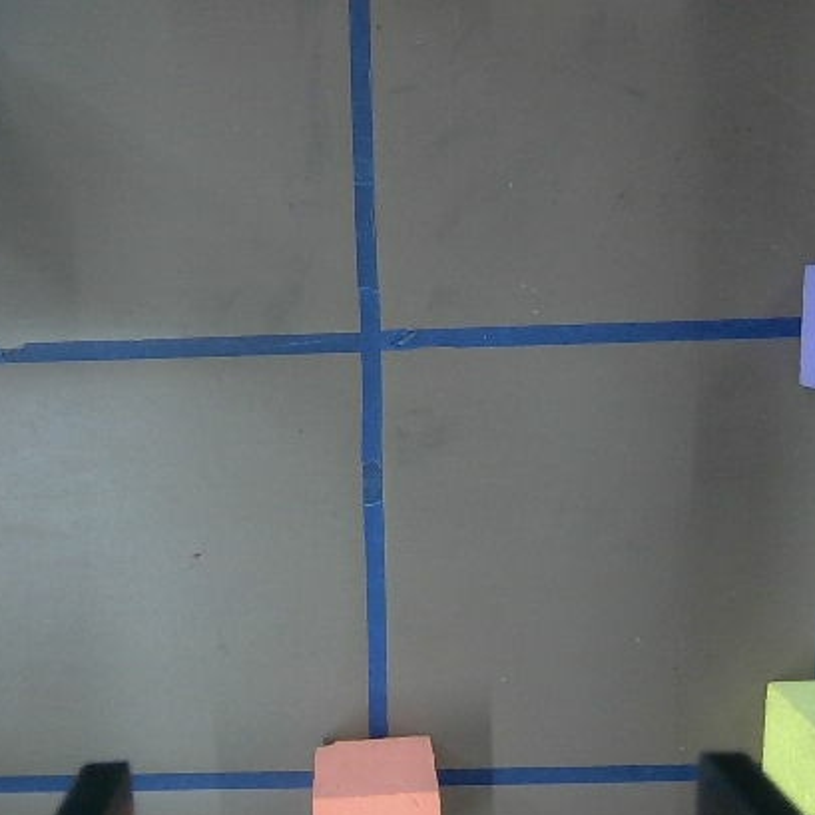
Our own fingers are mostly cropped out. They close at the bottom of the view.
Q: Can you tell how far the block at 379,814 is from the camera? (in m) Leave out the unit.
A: 0.443
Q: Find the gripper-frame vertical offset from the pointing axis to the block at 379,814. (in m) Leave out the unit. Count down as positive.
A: 0.149
